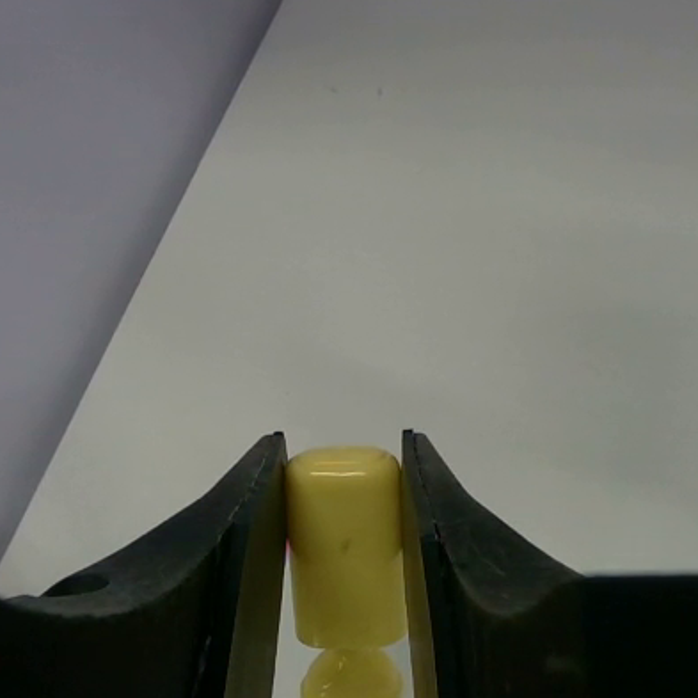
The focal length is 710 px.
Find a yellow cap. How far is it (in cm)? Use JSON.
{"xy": [345, 560], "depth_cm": 13.8}
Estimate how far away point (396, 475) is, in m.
0.14
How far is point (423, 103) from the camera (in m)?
0.47
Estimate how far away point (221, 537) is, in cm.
9.2
